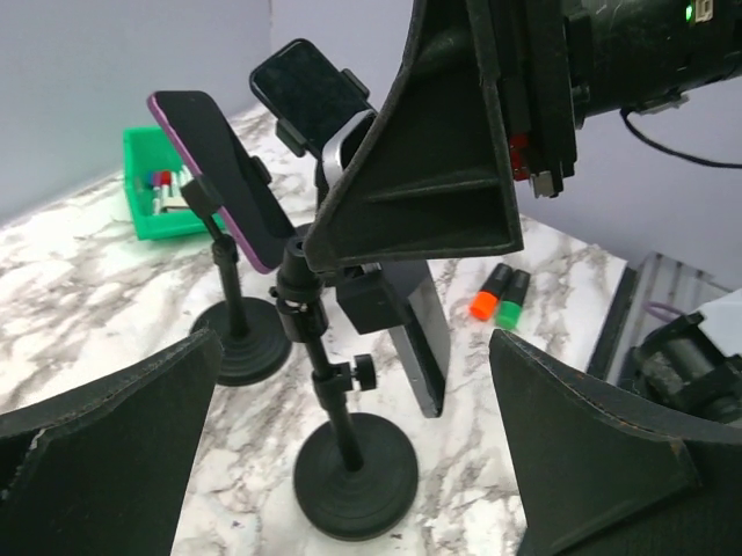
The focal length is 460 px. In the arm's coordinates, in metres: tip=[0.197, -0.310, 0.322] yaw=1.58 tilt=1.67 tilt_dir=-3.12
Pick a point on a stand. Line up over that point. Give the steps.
Stand: at (356, 474)
Spot straight below the gripper: below the picture
Error right in the picture ≈ 0.025 m
Error up in the picture ≈ 0.078 m
Picture right, in the arm's axes = (cos(yaw), sin(yaw)) = (cos(1.58), sin(1.58)) = (-0.009, 1.000)
Picture up, in the arm's axes = (-sin(yaw), cos(yaw)) = (-1.000, -0.009)
Move = error right × picture right + error up × picture up = 0.025 × (-0.009, 1.000) + 0.078 × (-1.000, -0.009) = (-0.078, 0.024) m
Goal = tip + move = (0.197, -0.310) + (-0.078, 0.024) = (0.119, -0.286) m
Length of the move = √((-0.078)² + 0.024²) = 0.082 m
Already lined up (within 0.02 m)? 0.082 ≥ 0.02, so no
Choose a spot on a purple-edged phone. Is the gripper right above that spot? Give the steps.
Purple-edged phone: at (189, 116)
Spot straight below the gripper: below the picture
Error right in the picture ≈ -0.122 m
Error up in the picture ≈ 0.224 m
Picture right, in the arm's axes = (cos(yaw), sin(yaw)) = (cos(1.58), sin(1.58)) = (-0.009, 1.000)
Picture up, in the arm's axes = (-sin(yaw), cos(yaw)) = (-1.000, -0.009)
Move = error right × picture right + error up × picture up = -0.122 × (-0.009, 1.000) + 0.224 × (-1.000, -0.009) = (-0.223, -0.124) m
Goal = tip + move = (0.197, -0.310) + (-0.223, -0.124) = (-0.026, -0.434) m
Length of the move = √((-0.223)² + (-0.124)²) = 0.255 m
Lined up (within 0.02 m)? 0.255 ≥ 0.02, so no
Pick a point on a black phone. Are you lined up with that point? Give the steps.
Black phone: at (313, 97)
Spot straight below the gripper: below the picture
Error right in the picture ≈ -0.042 m
Error up in the picture ≈ 0.329 m
Picture right, in the arm's axes = (cos(yaw), sin(yaw)) = (cos(1.58), sin(1.58)) = (-0.009, 1.000)
Picture up, in the arm's axes = (-sin(yaw), cos(yaw)) = (-1.000, -0.009)
Move = error right × picture right + error up × picture up = -0.042 × (-0.009, 1.000) + 0.329 × (-1.000, -0.009) = (-0.329, -0.045) m
Goal = tip + move = (0.197, -0.310) + (-0.329, -0.045) = (-0.132, -0.355) m
Length of the move = √((-0.329)² + (-0.045)²) = 0.332 m
Lined up (within 0.02 m)? 0.332 ≥ 0.02, so no
